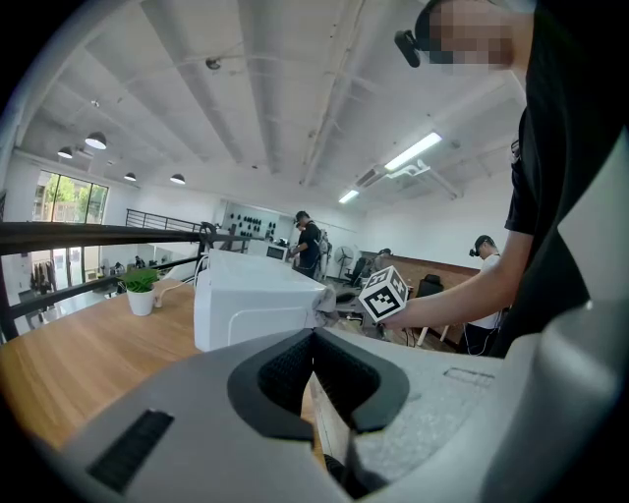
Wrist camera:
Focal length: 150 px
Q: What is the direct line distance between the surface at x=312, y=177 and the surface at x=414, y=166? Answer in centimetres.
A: Approximately 321.1 centimetres.
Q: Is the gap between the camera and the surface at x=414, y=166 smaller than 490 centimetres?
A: yes
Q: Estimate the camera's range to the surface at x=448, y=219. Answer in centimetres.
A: About 247.8 centimetres from the camera.
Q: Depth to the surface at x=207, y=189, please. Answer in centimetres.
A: The depth is 435.6 centimetres.
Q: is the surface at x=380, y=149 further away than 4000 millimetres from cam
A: no
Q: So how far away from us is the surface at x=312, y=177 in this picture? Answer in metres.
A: The camera is 4.520 metres from the surface at x=312, y=177.
